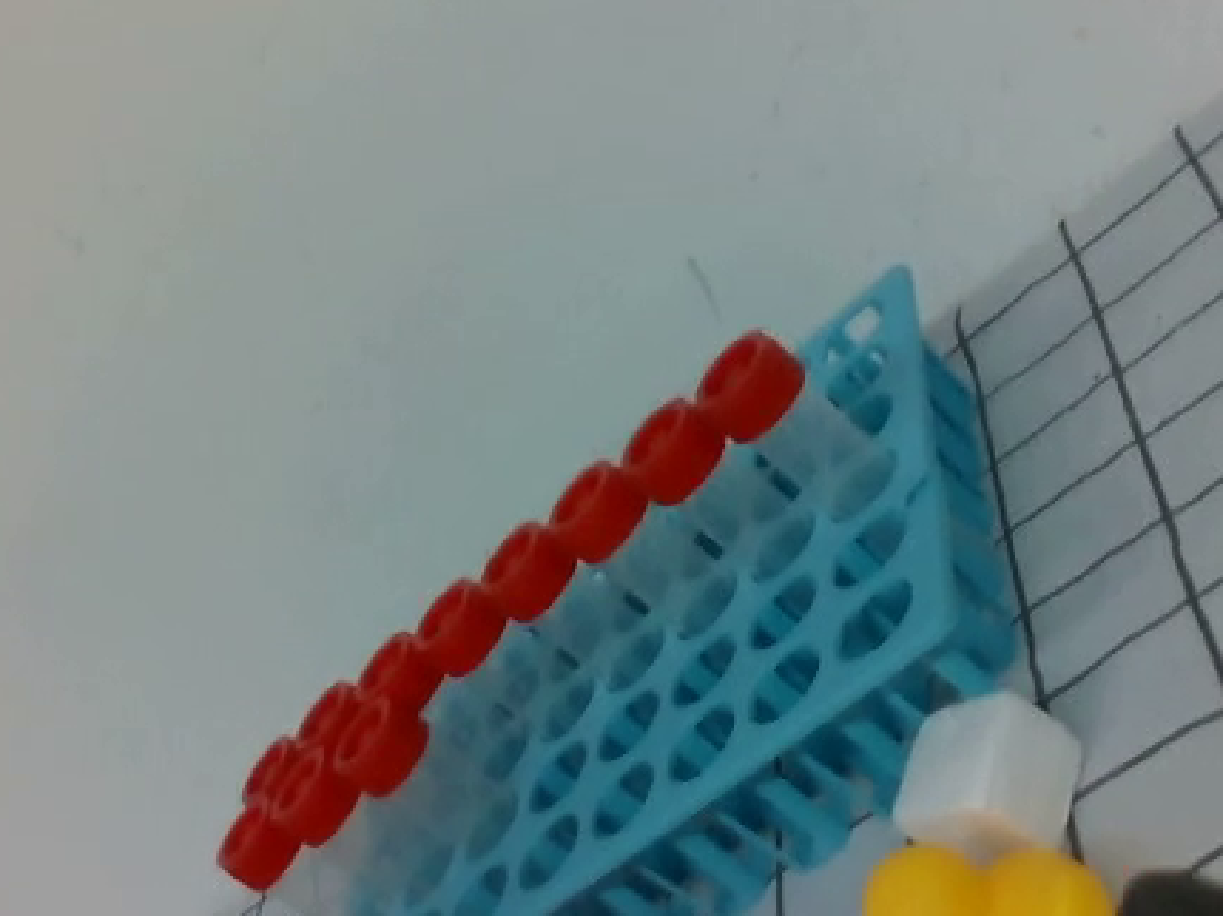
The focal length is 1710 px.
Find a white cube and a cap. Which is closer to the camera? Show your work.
White cube: pixel (994, 769), depth ≈ 40.0 cm
Cap: pixel (755, 379), depth ≈ 46.0 cm
Depths: 40.0 < 46.0
Closer to the camera: white cube
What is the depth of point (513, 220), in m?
0.629
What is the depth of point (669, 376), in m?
0.656
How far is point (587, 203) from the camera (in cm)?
62.2
